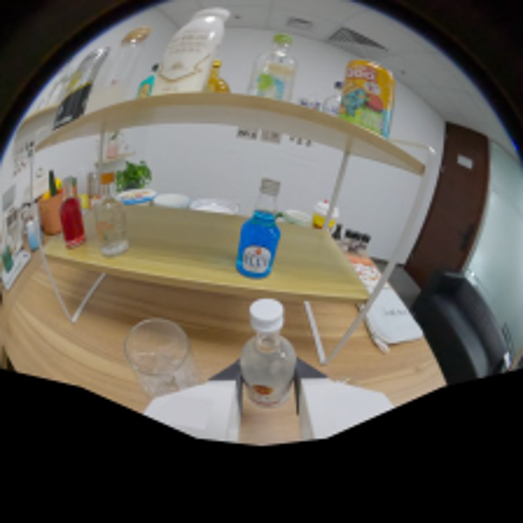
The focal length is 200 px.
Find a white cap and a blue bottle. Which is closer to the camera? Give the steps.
White cap: pixel (265, 318), depth ≈ 9.4 cm
Blue bottle: pixel (260, 234), depth ≈ 18.8 cm
Comparison: 9.4 < 18.8
Closer to the camera: white cap
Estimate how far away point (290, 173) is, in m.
1.836
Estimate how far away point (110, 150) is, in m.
0.941
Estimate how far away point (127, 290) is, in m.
0.354
